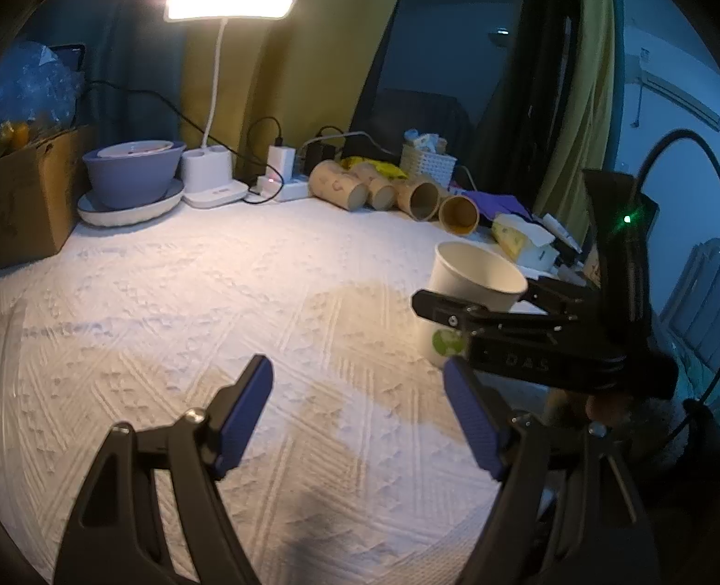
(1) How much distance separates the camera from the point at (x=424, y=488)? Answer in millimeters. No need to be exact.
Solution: 125
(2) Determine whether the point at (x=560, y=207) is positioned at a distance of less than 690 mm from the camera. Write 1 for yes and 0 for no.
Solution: 0
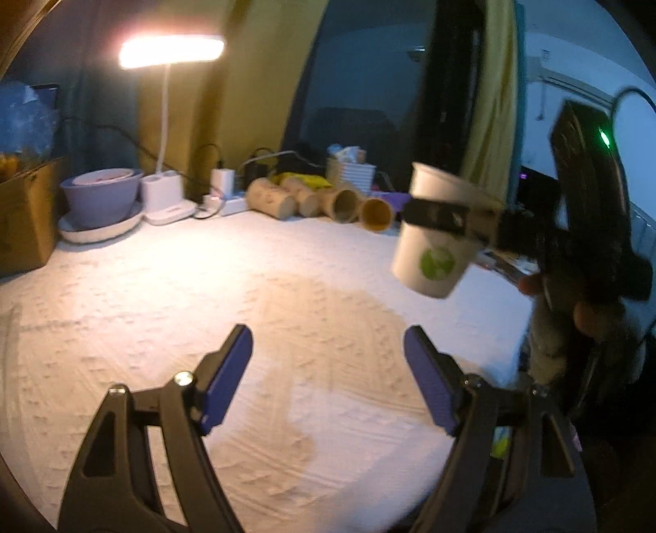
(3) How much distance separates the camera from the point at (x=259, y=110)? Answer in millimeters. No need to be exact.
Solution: 452
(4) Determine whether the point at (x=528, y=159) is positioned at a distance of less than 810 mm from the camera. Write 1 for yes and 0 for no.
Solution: 0
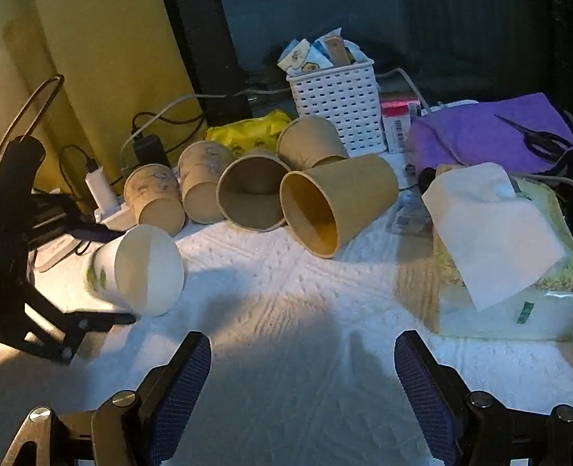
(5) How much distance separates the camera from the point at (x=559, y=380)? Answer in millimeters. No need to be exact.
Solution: 108
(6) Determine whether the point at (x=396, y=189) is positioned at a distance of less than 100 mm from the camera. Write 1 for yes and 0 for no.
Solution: 0
